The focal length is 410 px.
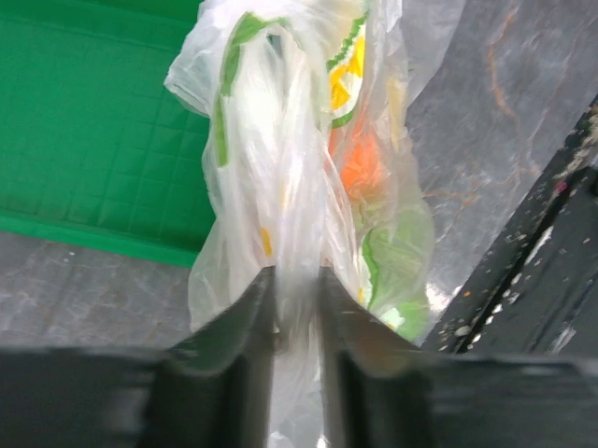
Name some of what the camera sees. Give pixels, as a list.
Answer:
- orange fruit (360, 163)

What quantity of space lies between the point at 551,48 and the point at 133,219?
445 mm

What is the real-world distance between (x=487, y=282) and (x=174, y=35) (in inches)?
14.88

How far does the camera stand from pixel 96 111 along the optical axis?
37.6cm

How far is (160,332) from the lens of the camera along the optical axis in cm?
34.6

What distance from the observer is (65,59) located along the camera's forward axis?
0.383m

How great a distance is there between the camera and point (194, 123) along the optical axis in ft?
1.236

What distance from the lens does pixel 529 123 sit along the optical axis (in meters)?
0.393

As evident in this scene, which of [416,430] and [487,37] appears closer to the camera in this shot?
[416,430]

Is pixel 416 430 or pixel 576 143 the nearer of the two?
pixel 416 430

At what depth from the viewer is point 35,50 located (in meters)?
0.384

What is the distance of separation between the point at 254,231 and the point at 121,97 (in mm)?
302

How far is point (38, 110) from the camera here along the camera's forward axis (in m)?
0.374

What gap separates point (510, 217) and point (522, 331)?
0.344 feet

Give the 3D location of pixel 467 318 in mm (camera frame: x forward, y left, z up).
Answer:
(364, -153, -86)

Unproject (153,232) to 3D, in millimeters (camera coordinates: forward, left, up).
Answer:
(359, 128, -8)

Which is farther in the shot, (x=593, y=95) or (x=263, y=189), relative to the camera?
(x=593, y=95)

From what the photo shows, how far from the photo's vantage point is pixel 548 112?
39.6 cm
